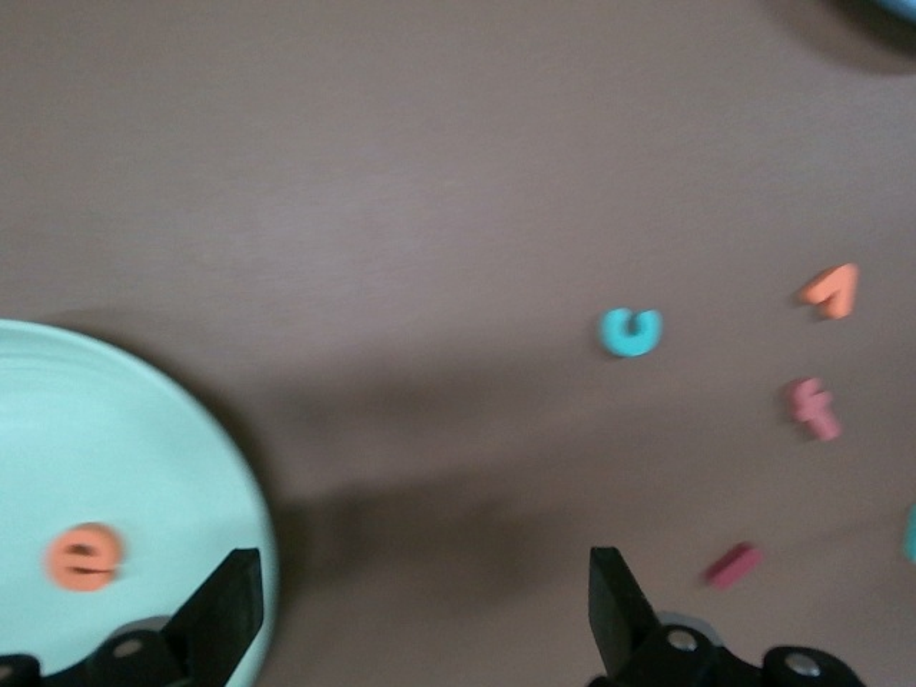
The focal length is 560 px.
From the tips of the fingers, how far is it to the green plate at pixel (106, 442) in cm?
About 14.5 cm

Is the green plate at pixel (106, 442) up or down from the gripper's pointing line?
Up

